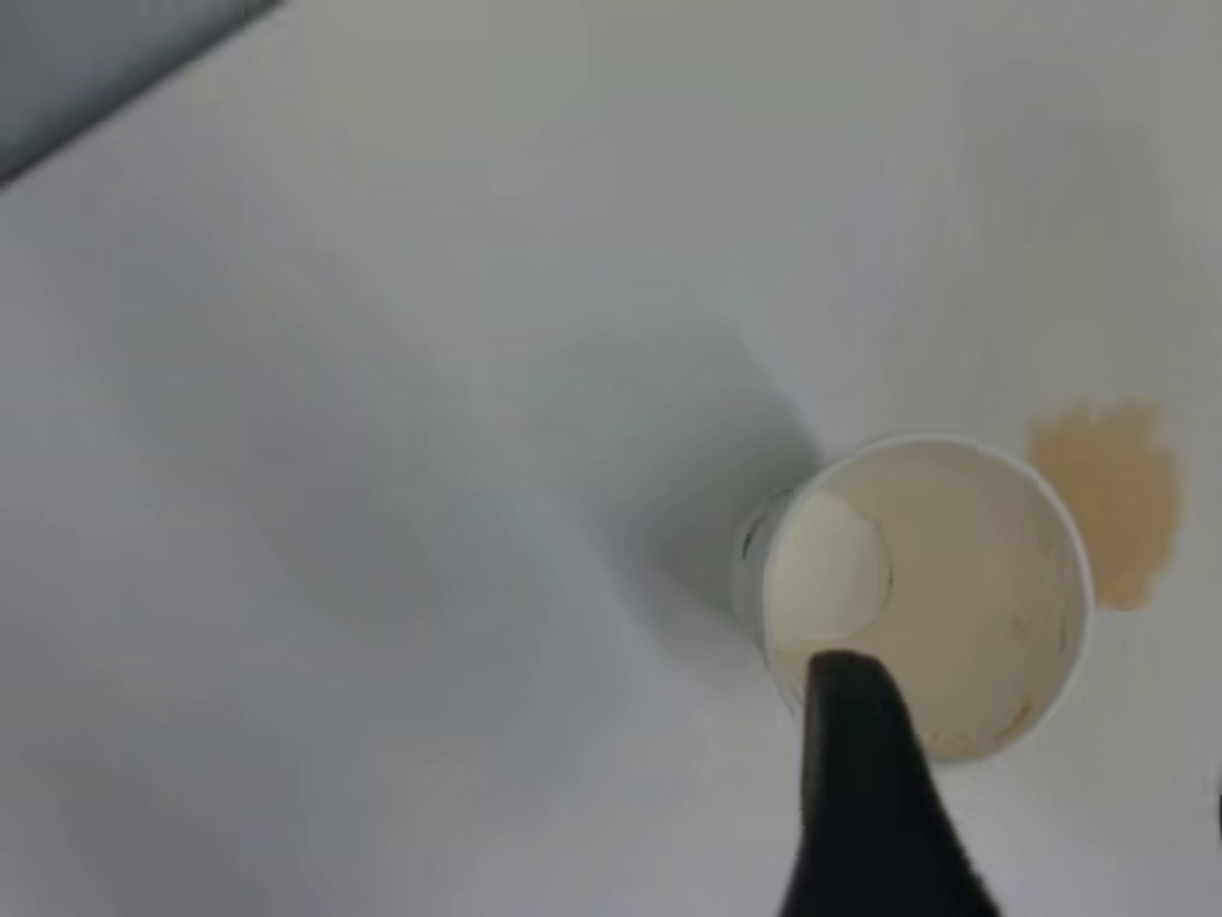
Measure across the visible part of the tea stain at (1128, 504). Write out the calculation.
Actual size ≈ 7.0 cm
Opposite edges: (1080, 406), (1162, 572)
Apparent size = √((1162 - 1080)² + (572 - 406)²) = 185 px
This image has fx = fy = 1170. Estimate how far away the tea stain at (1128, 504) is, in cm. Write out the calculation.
Depth = focal length × actual size / apparent size = 1170 × 7.0 / 185 = 44.3 cm
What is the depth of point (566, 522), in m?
0.41
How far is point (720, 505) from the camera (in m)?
0.42
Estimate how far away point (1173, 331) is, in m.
0.44
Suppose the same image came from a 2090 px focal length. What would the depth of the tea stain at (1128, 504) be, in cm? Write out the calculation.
Depth = focal length × actual size / apparent size = 2090 × 7.0 / 185 = 79.1 cm
